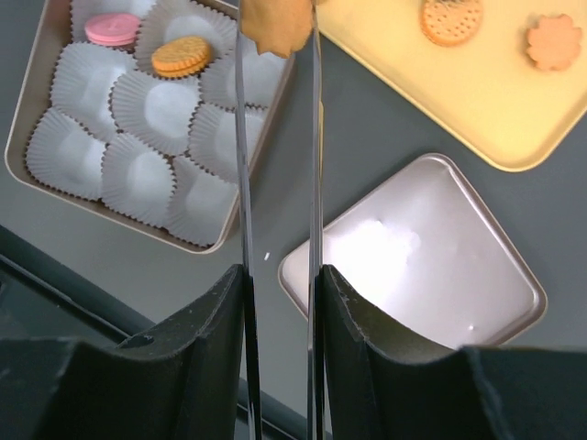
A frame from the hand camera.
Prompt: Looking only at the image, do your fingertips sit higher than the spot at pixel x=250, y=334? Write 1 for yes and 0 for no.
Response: 1

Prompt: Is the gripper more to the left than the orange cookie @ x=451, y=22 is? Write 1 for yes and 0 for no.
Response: 1

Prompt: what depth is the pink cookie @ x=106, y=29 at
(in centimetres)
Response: 28.7 cm

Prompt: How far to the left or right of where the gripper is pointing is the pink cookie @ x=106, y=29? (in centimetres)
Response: left 14.7 cm

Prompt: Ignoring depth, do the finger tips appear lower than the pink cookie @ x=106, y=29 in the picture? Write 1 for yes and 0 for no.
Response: 1

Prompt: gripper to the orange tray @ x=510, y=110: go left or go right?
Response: right

